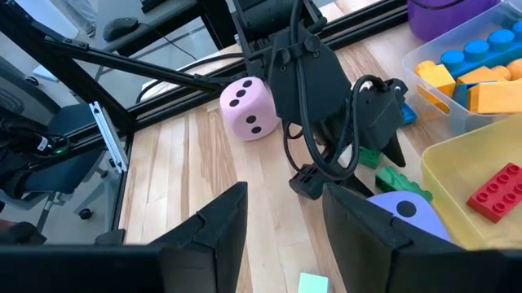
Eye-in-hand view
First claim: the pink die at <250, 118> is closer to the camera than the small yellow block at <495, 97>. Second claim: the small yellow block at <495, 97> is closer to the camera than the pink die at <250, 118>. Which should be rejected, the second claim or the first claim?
the first claim

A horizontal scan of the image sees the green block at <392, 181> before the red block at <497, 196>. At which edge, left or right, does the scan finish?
right

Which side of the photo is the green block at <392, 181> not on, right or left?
left

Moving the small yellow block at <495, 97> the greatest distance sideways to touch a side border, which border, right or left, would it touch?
left

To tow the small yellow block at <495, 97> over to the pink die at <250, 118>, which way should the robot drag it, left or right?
left

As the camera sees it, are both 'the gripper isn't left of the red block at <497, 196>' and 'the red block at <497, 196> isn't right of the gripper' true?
no

